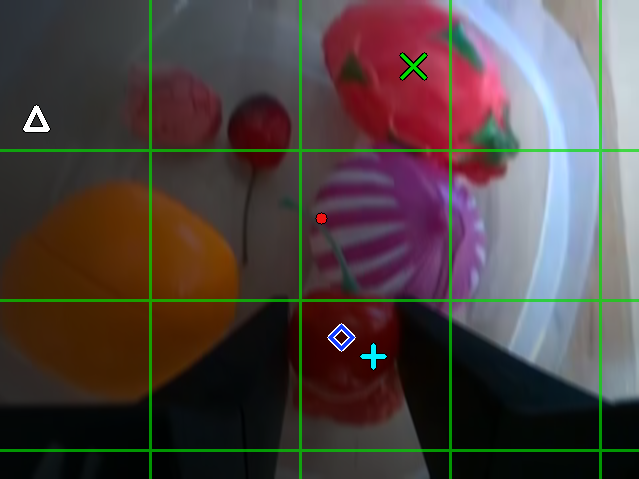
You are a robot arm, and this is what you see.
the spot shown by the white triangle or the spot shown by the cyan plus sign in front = spot shown by the cyan plus sign
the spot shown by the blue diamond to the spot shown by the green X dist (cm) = 8
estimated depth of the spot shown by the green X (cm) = 13
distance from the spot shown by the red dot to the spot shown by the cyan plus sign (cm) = 5
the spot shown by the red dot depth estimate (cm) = 12
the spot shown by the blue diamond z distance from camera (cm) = 9
